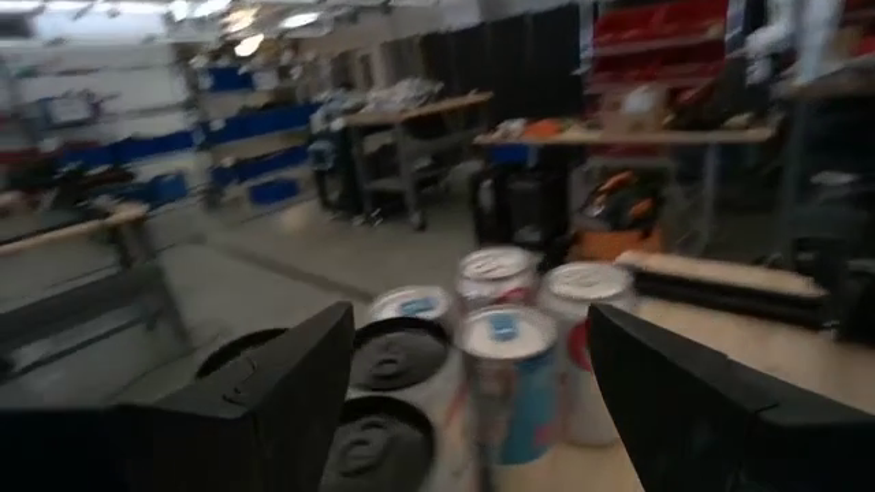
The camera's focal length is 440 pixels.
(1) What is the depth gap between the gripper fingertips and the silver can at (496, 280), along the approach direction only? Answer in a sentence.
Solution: Ignoring sideways offset, the silver can at (496, 280) is ahead of the fingertips along the gripper's pointing direction by 199 mm.
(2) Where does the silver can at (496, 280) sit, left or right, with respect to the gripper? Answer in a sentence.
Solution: Relative to the end effector, the silver can at (496, 280) falls on the right.
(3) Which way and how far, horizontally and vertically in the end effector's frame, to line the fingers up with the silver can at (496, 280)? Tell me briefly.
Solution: You'd move 30 mm to the right and 75 mm down.
